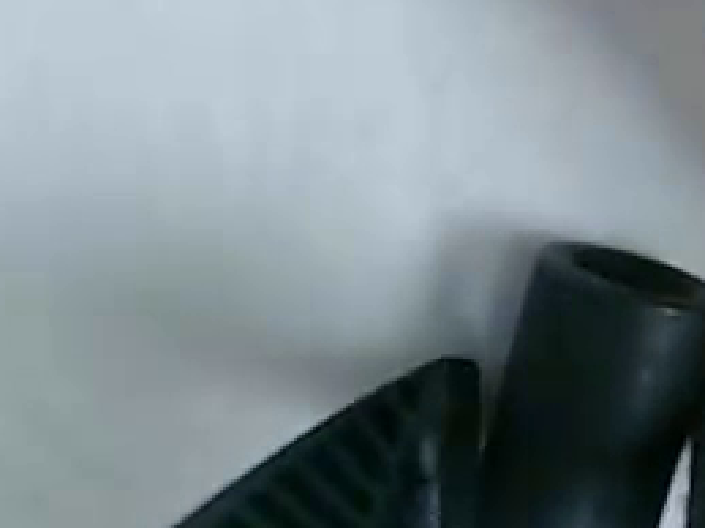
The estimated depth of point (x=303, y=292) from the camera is 14.4 centimeters.
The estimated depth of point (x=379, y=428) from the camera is 12.2 centimeters.
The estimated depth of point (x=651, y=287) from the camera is 13.4 centimeters.
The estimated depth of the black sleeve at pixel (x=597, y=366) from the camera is 11.9 centimeters.
